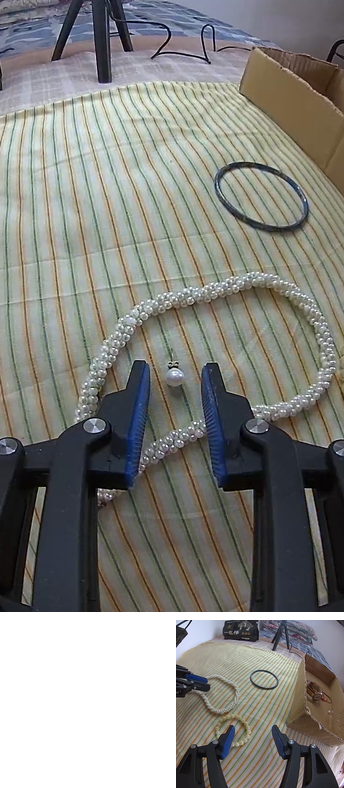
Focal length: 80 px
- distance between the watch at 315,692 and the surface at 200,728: 262 mm
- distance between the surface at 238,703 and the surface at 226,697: 30 mm
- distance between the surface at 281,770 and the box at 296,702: 125 mm
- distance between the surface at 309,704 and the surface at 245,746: 164 mm
